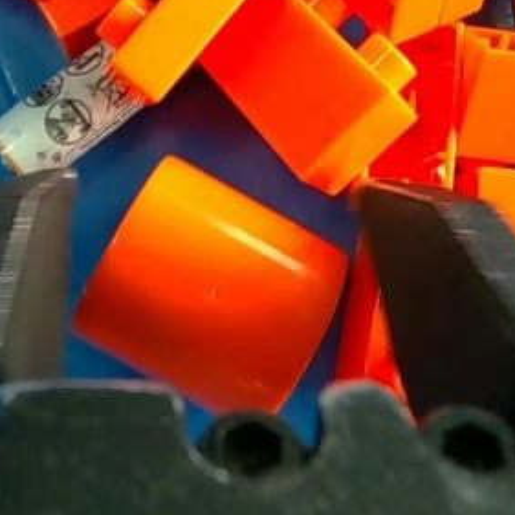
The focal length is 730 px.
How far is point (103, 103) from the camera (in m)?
0.119
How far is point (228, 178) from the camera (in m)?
0.134
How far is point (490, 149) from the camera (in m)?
0.118
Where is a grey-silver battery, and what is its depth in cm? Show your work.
Position in the image: (83, 103)
Opposite edges: (43, 85), (91, 147)
Size in the image = sqrt((91 - 43)^2 + (147 - 85)^2) = 78 px
Actual size: about 1.3 cm
Depth = focal length * actual size / size in the image = 730 * 1.3 / 78 = 12.2 cm
